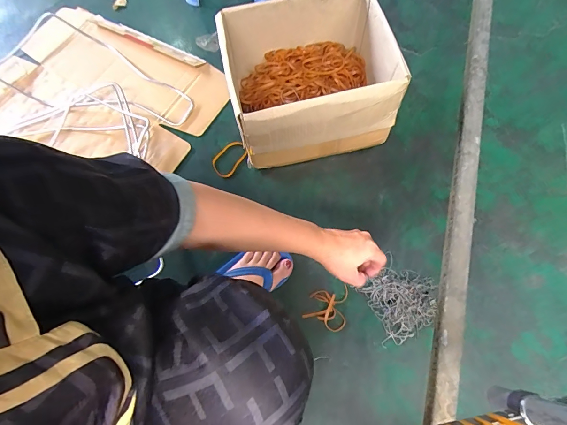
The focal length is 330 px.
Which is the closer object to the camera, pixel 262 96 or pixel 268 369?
pixel 268 369

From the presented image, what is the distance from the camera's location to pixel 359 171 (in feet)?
2.410

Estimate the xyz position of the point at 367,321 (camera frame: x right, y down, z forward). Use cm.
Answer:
(15.9, 20.6, 62.8)

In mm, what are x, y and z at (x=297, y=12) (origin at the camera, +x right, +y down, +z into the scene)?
(30, -424, 703)

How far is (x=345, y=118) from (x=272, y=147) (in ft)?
0.496

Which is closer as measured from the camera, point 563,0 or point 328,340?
point 328,340

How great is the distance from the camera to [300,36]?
2.507ft

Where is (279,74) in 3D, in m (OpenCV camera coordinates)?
(-0.008, -0.302, 0.723)

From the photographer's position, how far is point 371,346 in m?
0.613

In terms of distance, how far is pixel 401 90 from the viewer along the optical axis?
1.950 ft

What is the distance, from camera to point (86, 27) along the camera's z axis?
0.936m

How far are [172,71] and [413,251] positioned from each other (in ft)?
2.409

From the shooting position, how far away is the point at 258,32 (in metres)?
0.728

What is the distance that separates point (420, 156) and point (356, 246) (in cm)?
38.2

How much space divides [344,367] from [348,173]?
1.290 ft

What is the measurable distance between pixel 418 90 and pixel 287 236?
0.597 metres

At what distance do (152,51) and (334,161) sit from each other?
57.1cm

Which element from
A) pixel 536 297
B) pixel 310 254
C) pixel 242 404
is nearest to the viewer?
pixel 242 404

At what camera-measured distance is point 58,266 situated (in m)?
0.177

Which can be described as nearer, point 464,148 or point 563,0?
point 464,148

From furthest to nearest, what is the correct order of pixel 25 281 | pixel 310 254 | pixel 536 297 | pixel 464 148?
pixel 536 297
pixel 464 148
pixel 310 254
pixel 25 281

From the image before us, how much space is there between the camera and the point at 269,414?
0.745ft

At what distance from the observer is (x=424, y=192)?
71.8 centimetres
